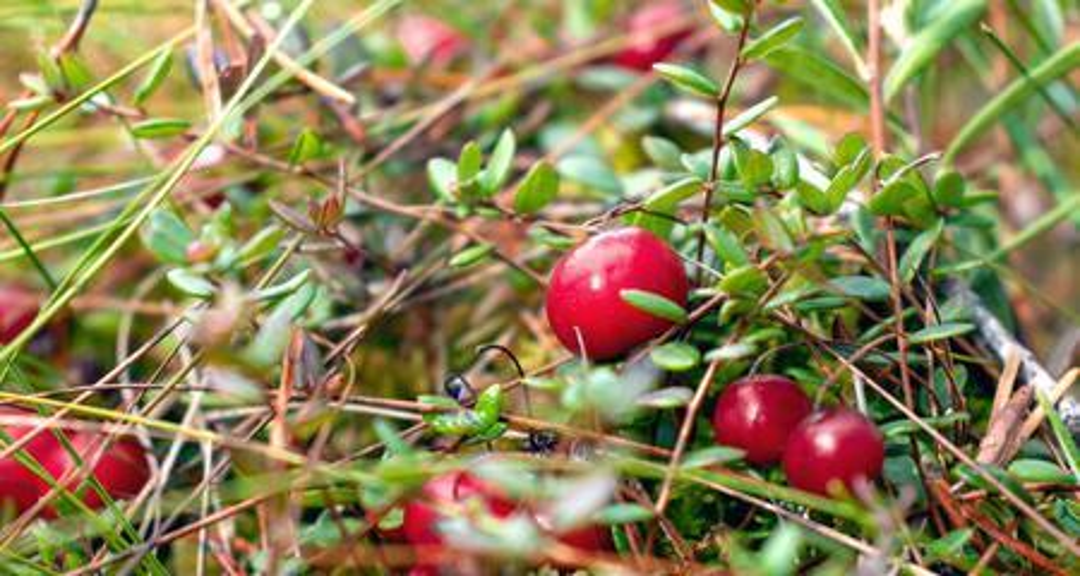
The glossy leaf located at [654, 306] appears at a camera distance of 7.5 inches.
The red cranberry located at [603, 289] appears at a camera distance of 7.7 inches.
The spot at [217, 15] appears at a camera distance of 9.9 inches.
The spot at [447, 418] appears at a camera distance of 7.6 inches.
